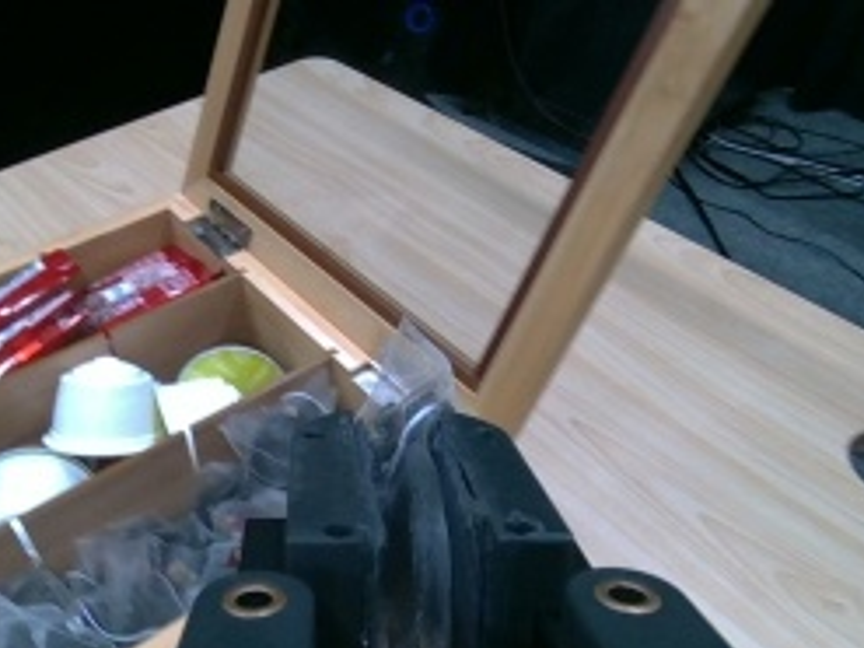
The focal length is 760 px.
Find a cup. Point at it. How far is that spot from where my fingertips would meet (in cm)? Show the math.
Where the fingertips would meet: at (387, 464), depth ≈ 11.2 cm
Cup: at (103, 415), depth ≈ 30.2 cm
Forward = object depth − fingertip depth = 30.2 − 11.2 = 19.0 cm
Right of the fingertips ≈ -9.8 cm
Down from the fingertips ≈ -0.9 cm
Distance = √(forward² + right² + down²) = √(19.0² + (-9.8)² + (-0.9)²) = 21.4 cm
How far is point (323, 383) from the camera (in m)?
0.308
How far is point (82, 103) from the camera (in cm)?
139.6
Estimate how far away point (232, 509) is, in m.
0.294
